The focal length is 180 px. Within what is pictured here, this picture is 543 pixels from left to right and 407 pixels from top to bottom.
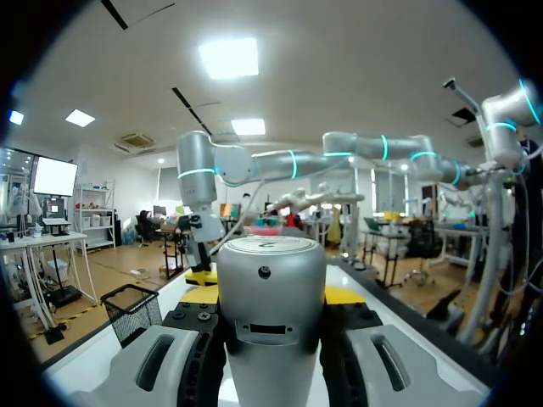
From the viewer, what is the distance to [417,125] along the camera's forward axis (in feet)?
7.821

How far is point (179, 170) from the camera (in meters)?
0.407

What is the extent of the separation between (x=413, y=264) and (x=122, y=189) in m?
7.263

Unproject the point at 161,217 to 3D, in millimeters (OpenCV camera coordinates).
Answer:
(-3433, 229, 4638)

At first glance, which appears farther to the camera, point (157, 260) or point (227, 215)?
point (227, 215)

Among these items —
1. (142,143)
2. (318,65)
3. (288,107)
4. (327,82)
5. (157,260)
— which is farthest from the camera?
(142,143)

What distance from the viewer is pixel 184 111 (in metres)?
2.380

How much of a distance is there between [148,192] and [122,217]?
1.291 meters

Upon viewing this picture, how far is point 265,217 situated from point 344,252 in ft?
3.902

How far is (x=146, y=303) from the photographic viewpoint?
177 mm

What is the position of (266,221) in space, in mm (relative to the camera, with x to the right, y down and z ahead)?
(-101, 135, 2043)

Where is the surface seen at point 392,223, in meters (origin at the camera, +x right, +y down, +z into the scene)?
(3.007, 0.349, 3.936)

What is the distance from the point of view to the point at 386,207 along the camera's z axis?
4301mm

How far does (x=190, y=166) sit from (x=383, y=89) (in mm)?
2636

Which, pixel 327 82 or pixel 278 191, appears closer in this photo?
pixel 327 82

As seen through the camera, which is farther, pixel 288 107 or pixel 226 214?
pixel 226 214

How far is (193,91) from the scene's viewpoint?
191.6cm

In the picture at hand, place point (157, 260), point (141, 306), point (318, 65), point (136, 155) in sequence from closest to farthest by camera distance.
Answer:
1. point (141, 306)
2. point (318, 65)
3. point (157, 260)
4. point (136, 155)

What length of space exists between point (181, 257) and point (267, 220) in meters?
1.761

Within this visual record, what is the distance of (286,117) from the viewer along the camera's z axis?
9.479ft

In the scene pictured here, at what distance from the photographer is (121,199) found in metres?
3.670

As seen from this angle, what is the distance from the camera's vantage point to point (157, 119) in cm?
242.2

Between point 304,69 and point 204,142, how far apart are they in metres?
1.986
